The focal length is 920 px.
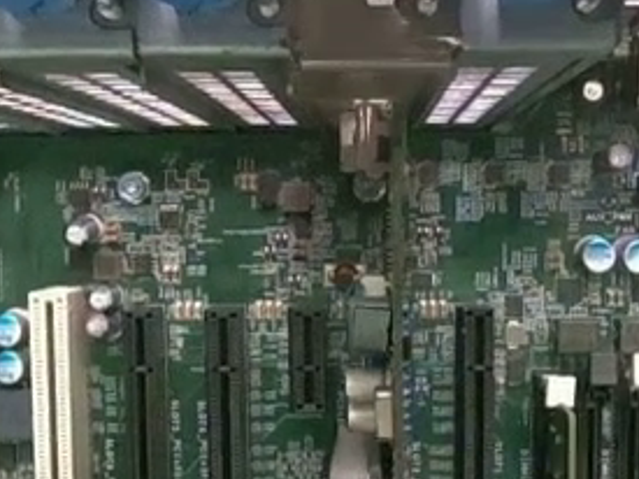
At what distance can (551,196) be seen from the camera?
0.731ft

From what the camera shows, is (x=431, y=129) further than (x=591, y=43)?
Yes

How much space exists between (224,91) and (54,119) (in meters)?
0.058

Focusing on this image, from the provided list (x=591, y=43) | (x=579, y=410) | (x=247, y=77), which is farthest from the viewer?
(x=579, y=410)

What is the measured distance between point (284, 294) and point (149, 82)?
95 millimetres

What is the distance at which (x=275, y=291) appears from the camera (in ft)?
0.747

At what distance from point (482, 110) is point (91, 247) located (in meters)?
0.103

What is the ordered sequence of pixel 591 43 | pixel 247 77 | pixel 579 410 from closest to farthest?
pixel 591 43 → pixel 247 77 → pixel 579 410

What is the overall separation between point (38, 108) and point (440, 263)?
0.330 feet

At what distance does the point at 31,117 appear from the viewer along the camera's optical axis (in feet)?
0.631

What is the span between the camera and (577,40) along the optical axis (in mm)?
116

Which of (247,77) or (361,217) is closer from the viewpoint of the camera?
(247,77)

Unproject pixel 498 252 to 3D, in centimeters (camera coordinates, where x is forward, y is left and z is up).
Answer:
(22.4, -4.4, -0.3)

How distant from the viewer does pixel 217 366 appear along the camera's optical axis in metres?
0.224

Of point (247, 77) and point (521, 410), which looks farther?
point (521, 410)

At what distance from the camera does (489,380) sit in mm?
217

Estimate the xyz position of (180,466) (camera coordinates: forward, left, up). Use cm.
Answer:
(23.0, 3.5, -5.7)

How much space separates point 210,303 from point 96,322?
2.8cm

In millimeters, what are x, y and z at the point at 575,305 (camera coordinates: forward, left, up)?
(223, -63, -16)

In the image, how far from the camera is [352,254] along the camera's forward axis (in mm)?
226

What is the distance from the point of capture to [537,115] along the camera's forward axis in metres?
0.223

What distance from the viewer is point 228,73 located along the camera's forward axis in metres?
0.134

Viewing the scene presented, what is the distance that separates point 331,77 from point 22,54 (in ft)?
0.136
